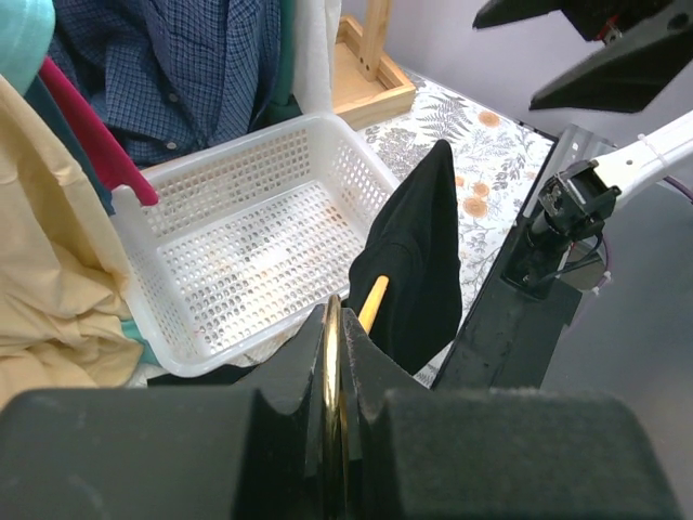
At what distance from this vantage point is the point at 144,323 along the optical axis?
435 mm

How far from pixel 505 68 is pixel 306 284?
0.55 metres

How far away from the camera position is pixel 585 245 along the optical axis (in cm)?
66.6

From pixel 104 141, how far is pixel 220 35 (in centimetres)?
17.8

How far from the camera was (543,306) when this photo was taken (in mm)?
607

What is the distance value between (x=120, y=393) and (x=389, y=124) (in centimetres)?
77.6

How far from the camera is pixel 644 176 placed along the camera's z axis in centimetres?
49.6

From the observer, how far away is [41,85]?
0.32 meters

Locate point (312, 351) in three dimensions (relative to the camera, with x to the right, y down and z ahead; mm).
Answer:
(-6, 20, 98)

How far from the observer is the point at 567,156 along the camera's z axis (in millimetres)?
752

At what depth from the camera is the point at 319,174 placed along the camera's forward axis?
2.181ft

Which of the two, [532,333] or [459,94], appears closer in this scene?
[532,333]

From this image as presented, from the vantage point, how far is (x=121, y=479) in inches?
1.18

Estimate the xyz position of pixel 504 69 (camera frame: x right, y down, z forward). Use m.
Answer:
(0.306, -0.358, 0.777)

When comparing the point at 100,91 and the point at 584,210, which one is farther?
the point at 100,91

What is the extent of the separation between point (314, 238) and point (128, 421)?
0.59m

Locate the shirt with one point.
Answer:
(417, 271)

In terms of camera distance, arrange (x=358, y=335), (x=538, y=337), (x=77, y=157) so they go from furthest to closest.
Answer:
(x=538, y=337) > (x=77, y=157) > (x=358, y=335)
